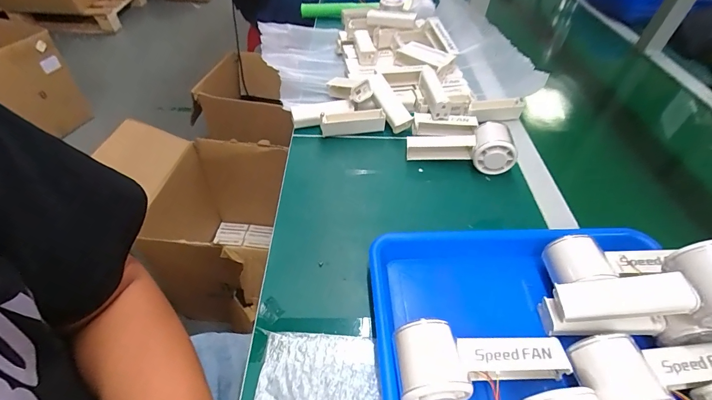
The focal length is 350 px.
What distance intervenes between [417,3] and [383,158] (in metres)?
0.528

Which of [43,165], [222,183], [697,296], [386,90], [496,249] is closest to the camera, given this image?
[43,165]

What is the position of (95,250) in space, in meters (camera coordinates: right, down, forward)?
(-0.206, 0.040, 0.275)

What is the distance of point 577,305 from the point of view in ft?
1.040

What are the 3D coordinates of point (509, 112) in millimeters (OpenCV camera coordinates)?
(259, -148, 589)

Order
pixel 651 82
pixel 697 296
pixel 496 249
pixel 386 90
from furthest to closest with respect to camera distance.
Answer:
pixel 651 82 > pixel 386 90 > pixel 496 249 > pixel 697 296

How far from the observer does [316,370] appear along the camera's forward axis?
1.061 feet

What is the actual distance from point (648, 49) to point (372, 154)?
73.9 centimetres

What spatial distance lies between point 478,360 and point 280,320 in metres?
0.193

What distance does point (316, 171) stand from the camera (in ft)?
1.725

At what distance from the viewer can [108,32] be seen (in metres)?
2.247

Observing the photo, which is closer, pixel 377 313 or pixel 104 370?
pixel 104 370

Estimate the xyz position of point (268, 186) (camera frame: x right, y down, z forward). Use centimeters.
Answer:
(-27.7, -4.3, 110.0)

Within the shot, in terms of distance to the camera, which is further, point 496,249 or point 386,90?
point 386,90

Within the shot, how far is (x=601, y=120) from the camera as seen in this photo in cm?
104.2

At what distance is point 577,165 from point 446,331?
3.502ft

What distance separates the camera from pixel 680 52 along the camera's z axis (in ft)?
2.625

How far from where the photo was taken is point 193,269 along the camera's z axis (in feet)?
2.940

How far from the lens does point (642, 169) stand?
968mm

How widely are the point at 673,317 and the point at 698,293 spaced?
0.035 metres

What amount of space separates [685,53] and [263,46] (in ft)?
3.101

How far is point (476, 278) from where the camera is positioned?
1.397ft

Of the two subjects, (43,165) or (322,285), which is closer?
(43,165)
